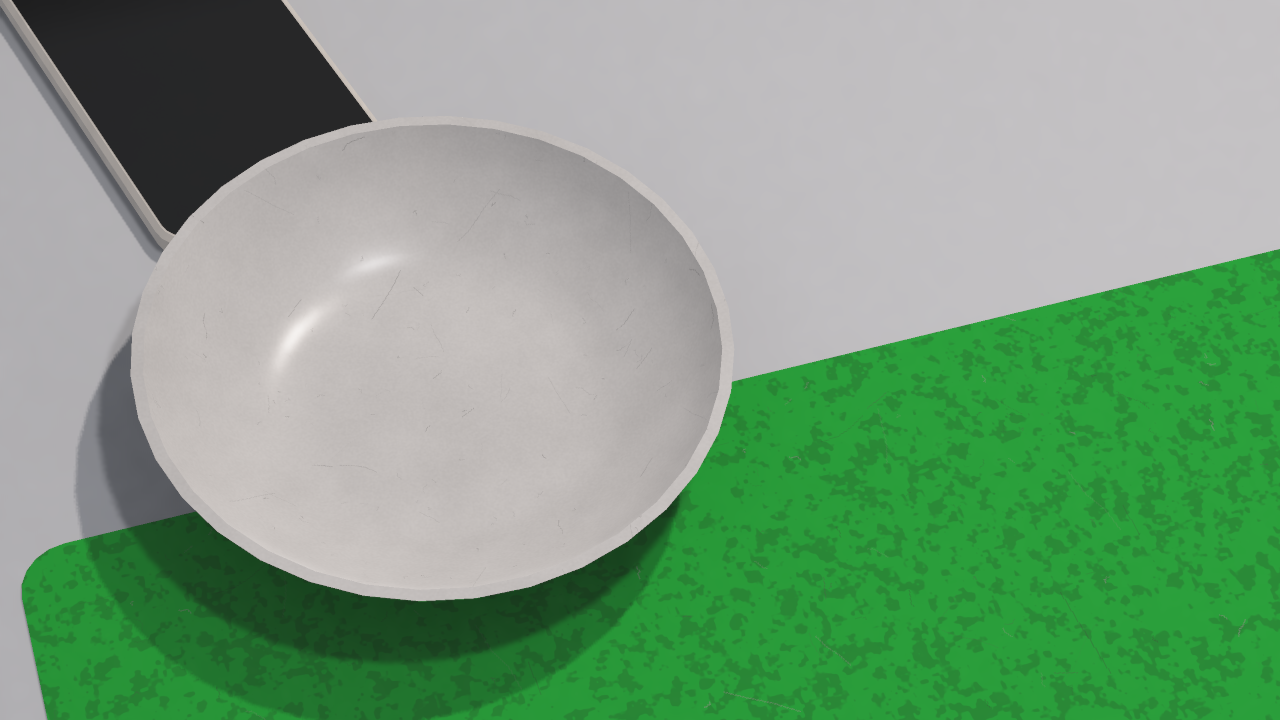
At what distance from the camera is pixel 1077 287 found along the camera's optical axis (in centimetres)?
66.8

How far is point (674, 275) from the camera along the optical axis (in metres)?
0.632

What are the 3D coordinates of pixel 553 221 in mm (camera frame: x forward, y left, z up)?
(651, 23, 37)

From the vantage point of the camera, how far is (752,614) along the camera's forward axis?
60.2 cm

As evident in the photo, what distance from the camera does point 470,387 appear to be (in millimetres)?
633

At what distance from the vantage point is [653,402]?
622 mm

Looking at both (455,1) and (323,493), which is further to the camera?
(455,1)

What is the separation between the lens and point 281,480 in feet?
2.003

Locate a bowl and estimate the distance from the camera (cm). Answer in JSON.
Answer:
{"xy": [432, 358], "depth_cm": 63.8}

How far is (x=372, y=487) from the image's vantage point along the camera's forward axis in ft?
2.013

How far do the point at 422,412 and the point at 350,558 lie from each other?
5.2cm

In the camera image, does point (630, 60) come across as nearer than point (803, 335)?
No

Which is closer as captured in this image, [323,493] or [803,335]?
[323,493]

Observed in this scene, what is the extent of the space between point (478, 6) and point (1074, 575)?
0.804 ft

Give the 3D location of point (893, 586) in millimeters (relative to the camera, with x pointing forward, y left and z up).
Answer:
(609, -63, -56)

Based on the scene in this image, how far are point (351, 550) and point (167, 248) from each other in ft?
0.303

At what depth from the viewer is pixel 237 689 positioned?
0.583 meters

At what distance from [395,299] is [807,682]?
152 millimetres
